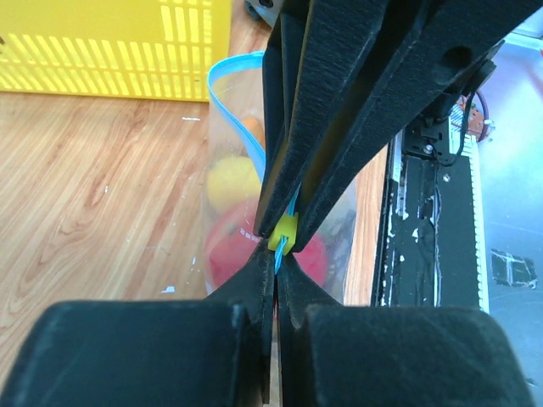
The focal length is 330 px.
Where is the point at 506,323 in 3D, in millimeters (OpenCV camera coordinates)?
(269, 137, 384)

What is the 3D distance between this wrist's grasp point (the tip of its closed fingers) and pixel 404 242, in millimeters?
322

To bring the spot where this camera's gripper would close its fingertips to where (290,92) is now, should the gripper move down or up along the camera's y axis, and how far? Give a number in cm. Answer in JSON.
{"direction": "up", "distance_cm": 5.7}

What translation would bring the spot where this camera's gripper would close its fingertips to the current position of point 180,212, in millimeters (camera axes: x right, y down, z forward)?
(-120, -11, 267)

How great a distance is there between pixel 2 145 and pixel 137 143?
0.571ft

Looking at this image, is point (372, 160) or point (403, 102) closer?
point (403, 102)

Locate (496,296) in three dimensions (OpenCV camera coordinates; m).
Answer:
(0.268, 0.110, 0.399)

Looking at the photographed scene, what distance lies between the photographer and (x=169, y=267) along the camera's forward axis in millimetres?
382

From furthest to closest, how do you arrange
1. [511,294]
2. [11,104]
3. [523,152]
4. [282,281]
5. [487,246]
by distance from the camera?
[523,152] > [11,104] > [487,246] > [511,294] > [282,281]

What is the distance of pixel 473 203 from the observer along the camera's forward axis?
46.2cm

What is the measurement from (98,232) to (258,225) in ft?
1.12

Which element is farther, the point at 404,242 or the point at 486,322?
the point at 404,242

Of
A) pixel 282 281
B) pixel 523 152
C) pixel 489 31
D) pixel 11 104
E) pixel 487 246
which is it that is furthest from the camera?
pixel 523 152

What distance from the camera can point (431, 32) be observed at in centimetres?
7.5

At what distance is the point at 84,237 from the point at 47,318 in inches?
16.15

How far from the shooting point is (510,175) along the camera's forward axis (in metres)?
0.49

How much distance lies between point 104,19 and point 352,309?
445 mm

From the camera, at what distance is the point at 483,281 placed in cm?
40.6

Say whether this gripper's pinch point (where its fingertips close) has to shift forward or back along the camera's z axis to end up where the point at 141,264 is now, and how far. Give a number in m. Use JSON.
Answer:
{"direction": "forward", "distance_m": 0.231}

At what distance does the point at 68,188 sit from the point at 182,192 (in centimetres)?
14.4

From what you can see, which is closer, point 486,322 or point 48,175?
point 486,322

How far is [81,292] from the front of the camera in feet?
1.18

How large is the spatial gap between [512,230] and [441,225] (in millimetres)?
102

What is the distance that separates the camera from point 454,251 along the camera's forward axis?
0.42 meters

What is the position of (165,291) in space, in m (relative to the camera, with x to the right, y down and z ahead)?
(-0.125, 0.094, 0.368)

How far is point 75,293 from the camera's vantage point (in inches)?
14.09

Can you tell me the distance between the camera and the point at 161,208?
41.7cm
